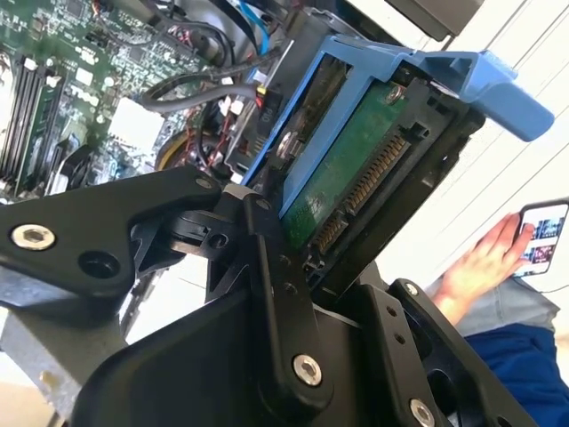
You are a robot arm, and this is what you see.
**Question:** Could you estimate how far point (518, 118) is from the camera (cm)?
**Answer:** 7.6

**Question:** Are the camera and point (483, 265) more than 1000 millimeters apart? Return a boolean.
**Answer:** False

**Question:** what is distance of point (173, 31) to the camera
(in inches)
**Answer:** 12.4

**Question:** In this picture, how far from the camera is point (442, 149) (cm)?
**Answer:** 8.6

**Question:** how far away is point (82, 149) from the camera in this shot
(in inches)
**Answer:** 13.6

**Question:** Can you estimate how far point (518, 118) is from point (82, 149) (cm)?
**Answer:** 36.9

